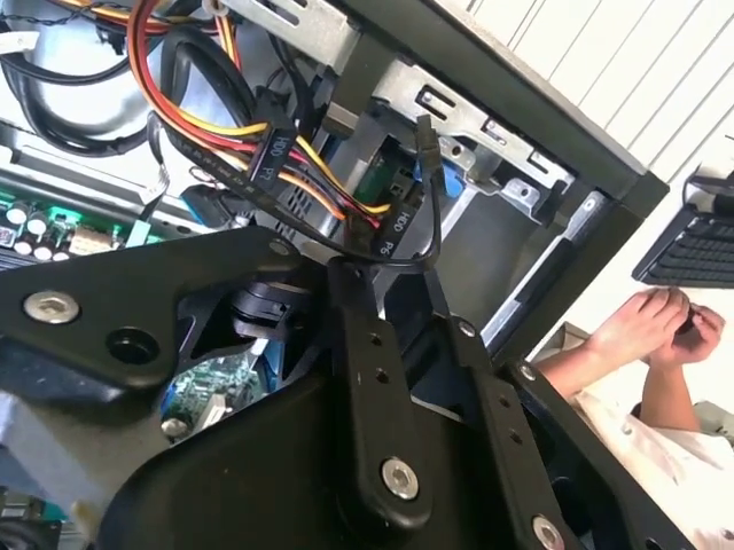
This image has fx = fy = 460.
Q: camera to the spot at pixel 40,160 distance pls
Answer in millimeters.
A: Around 246 mm.
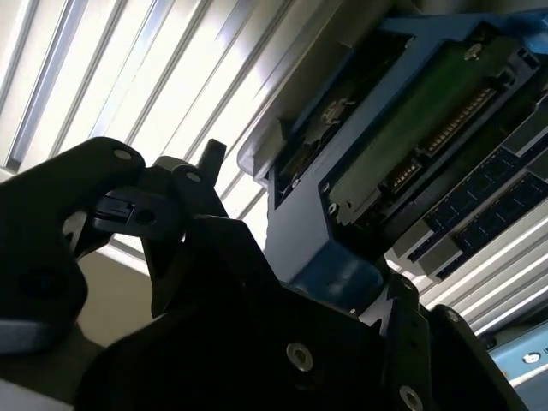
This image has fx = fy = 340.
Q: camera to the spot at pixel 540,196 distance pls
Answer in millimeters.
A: Around 242 mm.
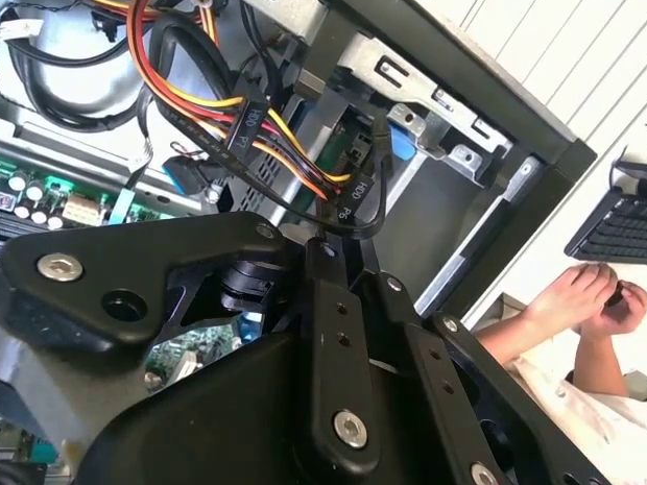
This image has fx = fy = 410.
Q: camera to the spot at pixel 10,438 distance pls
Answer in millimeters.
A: Around 332 mm.
